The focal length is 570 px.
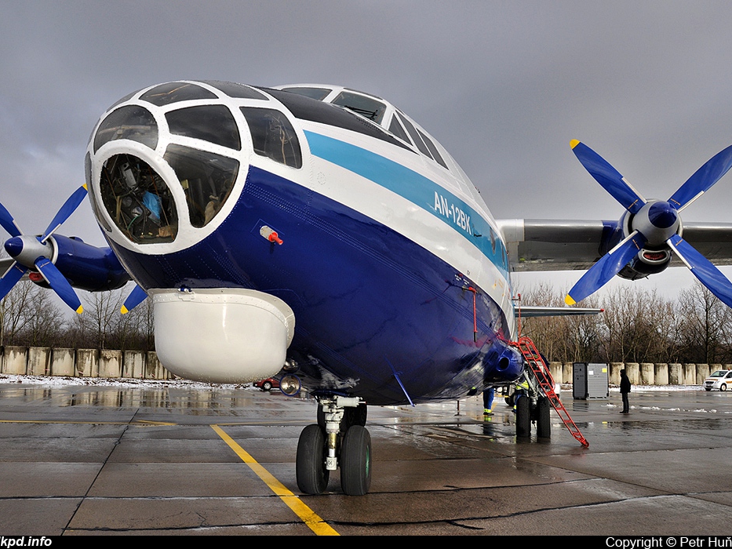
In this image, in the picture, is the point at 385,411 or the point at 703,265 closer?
the point at 703,265

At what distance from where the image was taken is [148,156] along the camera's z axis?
362cm

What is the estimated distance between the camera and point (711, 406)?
2619 centimetres

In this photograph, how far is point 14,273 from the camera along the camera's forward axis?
42.2ft

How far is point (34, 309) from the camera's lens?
1973 inches

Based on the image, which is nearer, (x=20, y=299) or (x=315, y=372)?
(x=315, y=372)

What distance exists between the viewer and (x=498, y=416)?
19245 mm

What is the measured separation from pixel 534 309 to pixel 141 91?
14.4 metres

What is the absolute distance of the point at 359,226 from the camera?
15.2 feet

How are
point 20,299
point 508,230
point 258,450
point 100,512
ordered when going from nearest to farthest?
point 100,512
point 258,450
point 508,230
point 20,299

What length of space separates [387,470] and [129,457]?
393 centimetres

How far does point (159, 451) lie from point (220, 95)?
7243 millimetres

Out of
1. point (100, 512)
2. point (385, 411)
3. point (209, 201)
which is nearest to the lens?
point (209, 201)

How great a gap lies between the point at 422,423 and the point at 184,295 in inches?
504

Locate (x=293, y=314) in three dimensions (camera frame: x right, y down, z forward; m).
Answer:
(-0.60, 0.34, 4.74)

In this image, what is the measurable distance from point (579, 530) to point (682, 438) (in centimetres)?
1031

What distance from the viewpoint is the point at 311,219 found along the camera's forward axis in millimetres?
4305

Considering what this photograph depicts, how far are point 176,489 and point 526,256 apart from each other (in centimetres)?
990

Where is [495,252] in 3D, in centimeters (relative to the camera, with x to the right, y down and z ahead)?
(181, -31, 798)

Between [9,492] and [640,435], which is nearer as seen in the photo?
[9,492]

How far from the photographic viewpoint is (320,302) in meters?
4.69

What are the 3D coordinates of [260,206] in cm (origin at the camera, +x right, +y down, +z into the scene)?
(-75, -48, 401)

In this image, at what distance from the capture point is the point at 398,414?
19277 millimetres
